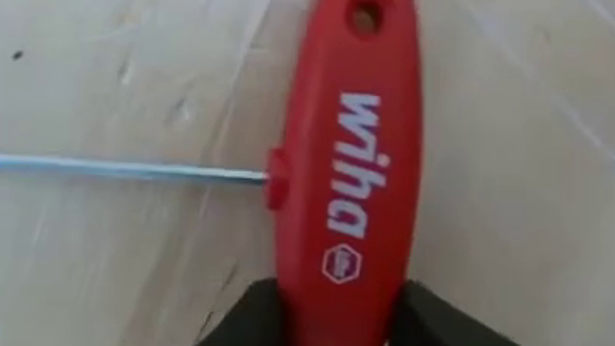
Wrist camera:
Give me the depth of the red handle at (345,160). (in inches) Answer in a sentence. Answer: Looking through the camera, the red handle at (345,160) is about 3.4 inches away.
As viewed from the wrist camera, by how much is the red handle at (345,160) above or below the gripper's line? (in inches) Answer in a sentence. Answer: In the wrist camera image, the vertical offset of the red handle at (345,160) from the gripper's pointing line is 1.3 inches up.
